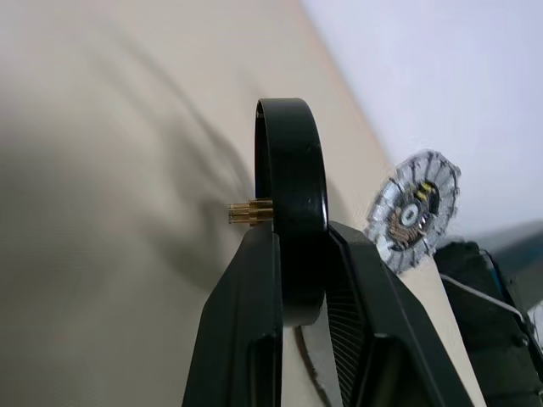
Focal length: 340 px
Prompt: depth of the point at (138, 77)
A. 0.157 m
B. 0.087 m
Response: A.

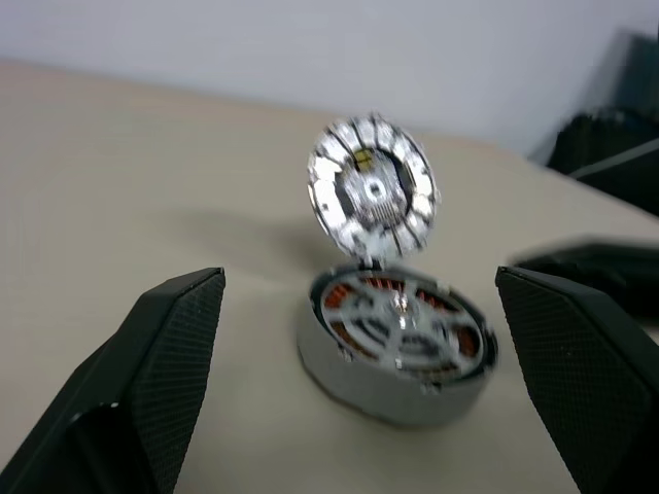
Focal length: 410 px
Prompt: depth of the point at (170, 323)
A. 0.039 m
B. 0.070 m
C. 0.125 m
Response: B.

